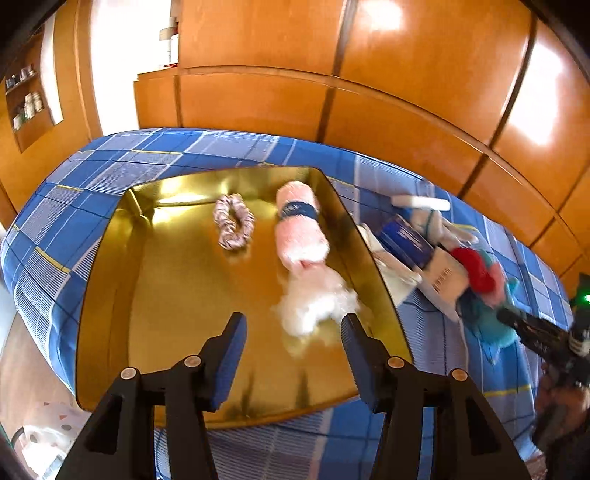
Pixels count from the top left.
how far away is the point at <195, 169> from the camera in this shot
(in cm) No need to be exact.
~35 centimeters.

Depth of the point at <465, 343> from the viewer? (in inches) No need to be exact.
~8 inches.

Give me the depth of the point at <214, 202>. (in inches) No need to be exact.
~12 inches.

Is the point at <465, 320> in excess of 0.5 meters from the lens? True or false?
False.

